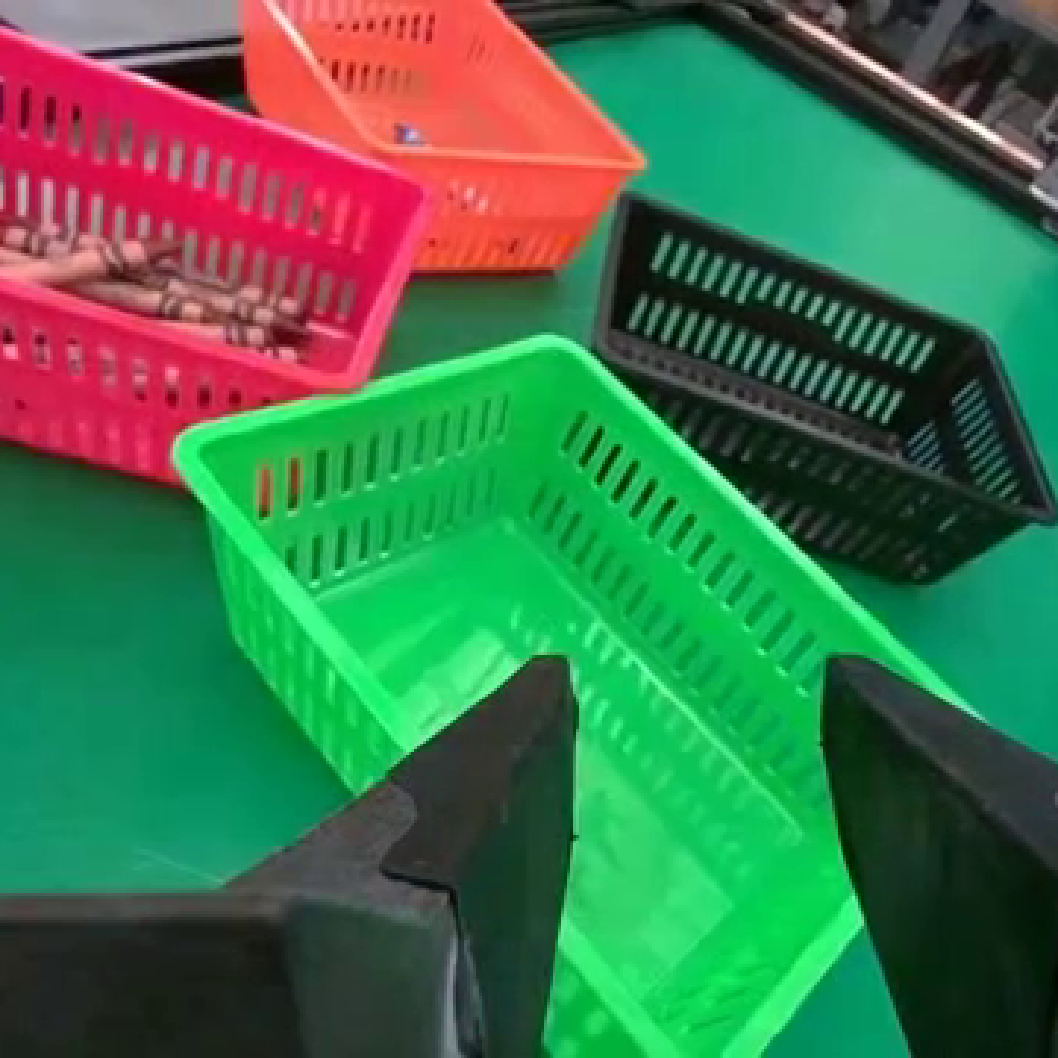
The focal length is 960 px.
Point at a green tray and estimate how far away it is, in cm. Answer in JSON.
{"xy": [603, 615], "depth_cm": 28.0}
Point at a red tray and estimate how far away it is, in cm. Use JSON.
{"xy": [45, 251], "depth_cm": 27.8}
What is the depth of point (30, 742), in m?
0.198
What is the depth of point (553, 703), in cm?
9.2
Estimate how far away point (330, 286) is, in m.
0.302
